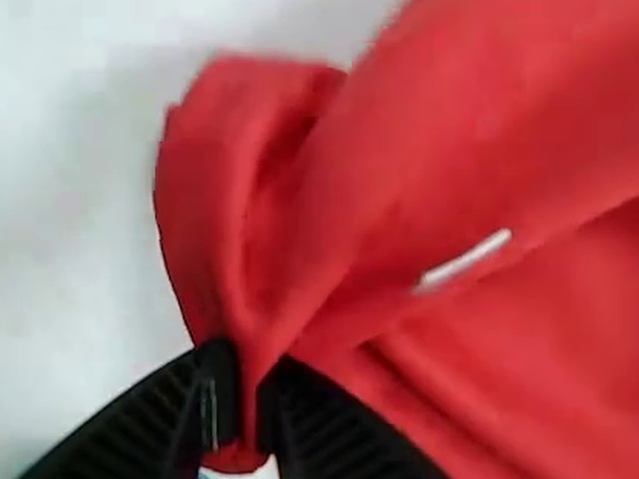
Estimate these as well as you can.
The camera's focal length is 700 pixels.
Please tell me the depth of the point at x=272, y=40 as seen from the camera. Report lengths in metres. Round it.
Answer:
Roughly 0.17 metres
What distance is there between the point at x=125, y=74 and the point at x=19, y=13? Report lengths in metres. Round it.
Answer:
Roughly 0.03 metres
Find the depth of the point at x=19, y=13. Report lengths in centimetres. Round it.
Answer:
Roughly 16 centimetres
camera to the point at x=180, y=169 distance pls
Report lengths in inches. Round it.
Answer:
Roughly 7 inches
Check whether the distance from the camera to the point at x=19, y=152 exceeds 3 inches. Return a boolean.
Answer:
True
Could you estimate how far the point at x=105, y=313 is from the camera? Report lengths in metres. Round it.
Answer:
Roughly 0.19 metres
